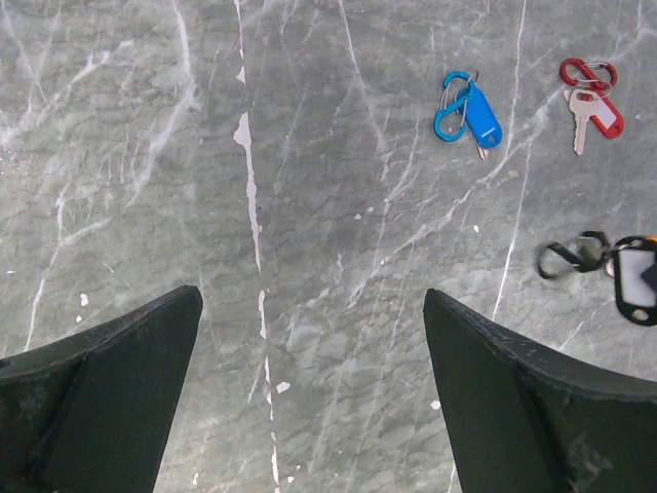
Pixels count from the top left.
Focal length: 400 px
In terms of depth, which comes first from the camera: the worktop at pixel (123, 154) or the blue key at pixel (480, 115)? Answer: worktop
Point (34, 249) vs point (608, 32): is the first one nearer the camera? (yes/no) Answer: yes
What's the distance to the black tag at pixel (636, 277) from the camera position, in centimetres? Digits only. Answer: 19.5
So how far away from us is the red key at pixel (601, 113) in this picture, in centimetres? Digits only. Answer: 32.9
